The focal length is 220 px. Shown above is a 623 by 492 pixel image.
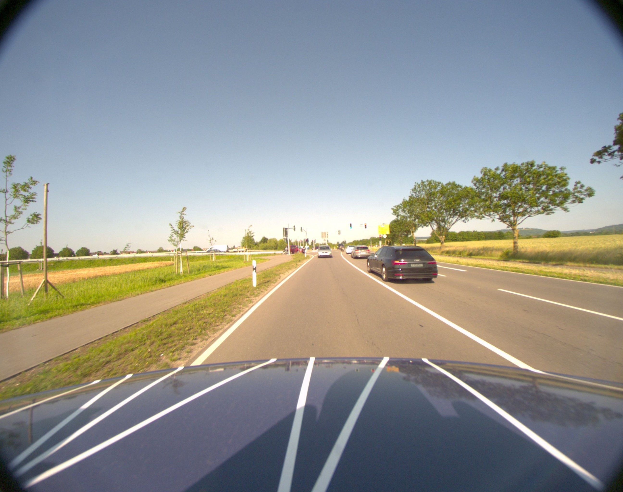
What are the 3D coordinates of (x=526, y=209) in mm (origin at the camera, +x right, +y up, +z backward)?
(22147, 4032, -22676)

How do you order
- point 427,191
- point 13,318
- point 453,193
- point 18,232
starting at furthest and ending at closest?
point 427,191 > point 453,193 > point 18,232 > point 13,318

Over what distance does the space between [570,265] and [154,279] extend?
26.2 metres

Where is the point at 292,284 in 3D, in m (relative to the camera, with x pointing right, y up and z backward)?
(-0.90, -1.58, -9.68)

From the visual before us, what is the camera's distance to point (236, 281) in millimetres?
11947

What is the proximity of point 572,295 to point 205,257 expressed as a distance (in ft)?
171

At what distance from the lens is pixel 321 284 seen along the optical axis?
945 centimetres

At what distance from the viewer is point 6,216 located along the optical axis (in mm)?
10145

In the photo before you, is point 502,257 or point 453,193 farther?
point 453,193

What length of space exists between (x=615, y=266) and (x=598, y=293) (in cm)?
1231

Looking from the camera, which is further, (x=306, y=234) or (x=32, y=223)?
(x=306, y=234)

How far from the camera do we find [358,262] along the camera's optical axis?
1937cm

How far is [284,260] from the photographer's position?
29597 millimetres

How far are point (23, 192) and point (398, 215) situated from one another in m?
55.2

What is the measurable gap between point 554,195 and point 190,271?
31507mm

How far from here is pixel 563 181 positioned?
59.5 feet

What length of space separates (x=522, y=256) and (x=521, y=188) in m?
6.24

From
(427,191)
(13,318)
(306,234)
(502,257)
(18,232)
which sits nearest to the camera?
(13,318)

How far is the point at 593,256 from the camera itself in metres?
15.3

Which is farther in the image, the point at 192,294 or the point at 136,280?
the point at 136,280

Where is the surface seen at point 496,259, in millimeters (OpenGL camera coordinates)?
(18081, -1080, -21567)

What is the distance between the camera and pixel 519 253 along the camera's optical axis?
20.4 meters

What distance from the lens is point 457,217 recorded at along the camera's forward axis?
114 feet
